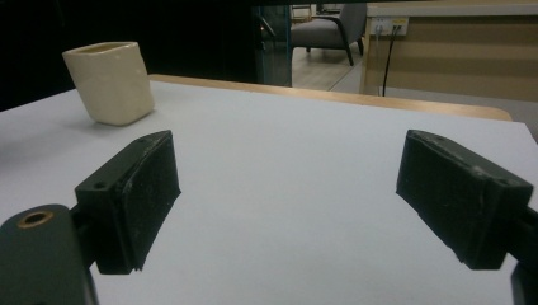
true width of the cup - 101 mm.
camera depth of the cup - 378 mm.
